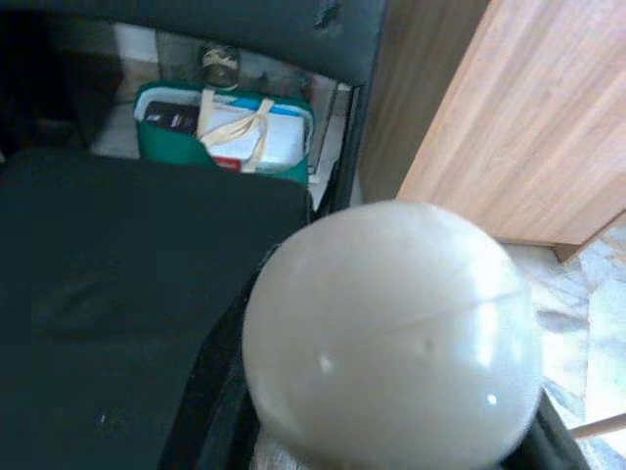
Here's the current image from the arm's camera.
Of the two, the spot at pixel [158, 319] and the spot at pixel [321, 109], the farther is the spot at pixel [321, 109].
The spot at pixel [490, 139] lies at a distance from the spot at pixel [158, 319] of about 659 mm.
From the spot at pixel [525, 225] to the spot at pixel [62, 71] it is 1125 mm.
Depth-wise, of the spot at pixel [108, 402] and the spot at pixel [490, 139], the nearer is the spot at pixel [108, 402].
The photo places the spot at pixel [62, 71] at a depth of 852 mm.
